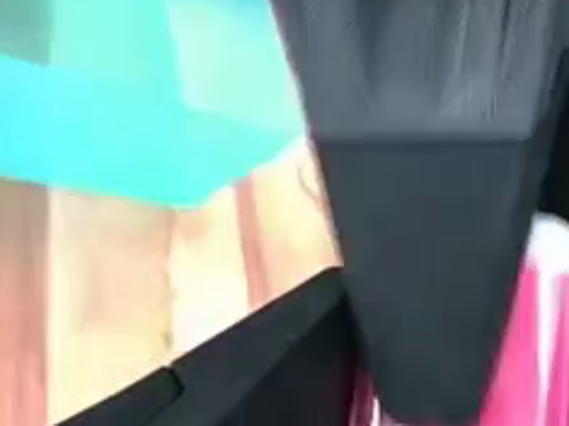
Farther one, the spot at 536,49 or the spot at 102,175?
the spot at 102,175
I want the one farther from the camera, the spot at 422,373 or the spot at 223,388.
the spot at 422,373
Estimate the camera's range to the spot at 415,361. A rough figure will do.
roughly 9 cm
